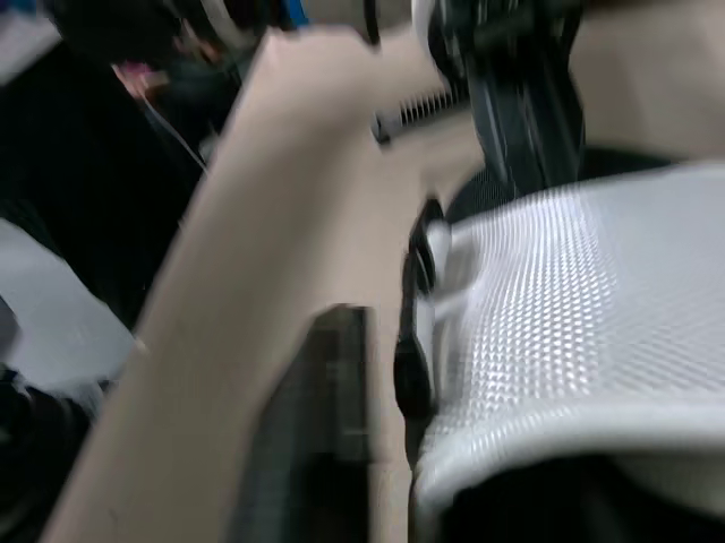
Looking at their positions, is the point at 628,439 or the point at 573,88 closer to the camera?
the point at 628,439

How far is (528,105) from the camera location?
13.5cm

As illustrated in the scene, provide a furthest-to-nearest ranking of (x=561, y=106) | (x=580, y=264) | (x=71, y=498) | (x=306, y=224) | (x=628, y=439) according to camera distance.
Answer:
1. (x=306, y=224)
2. (x=71, y=498)
3. (x=561, y=106)
4. (x=580, y=264)
5. (x=628, y=439)

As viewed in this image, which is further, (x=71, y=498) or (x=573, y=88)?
(x=71, y=498)

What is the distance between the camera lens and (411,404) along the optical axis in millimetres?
73

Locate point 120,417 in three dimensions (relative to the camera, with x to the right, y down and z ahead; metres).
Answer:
(-0.114, 0.068, 0.206)

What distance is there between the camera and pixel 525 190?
125 mm

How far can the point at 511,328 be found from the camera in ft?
0.26

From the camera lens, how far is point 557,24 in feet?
0.47

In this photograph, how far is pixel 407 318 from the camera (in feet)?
0.27

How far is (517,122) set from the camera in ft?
0.44

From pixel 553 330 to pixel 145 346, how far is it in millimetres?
212

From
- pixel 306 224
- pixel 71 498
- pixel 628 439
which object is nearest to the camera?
pixel 628 439

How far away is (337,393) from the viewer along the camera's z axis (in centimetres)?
6.3

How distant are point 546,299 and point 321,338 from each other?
4.2cm

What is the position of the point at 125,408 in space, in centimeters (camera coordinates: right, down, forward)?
(-11.3, 6.4, 20.8)

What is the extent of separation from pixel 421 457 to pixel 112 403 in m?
0.20

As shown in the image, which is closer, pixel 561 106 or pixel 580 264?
pixel 580 264

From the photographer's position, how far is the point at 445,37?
0.506 ft

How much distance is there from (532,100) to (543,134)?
0.53 inches

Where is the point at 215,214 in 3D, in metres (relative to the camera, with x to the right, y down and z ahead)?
(-0.095, -0.038, 0.285)

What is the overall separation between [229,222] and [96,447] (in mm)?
140
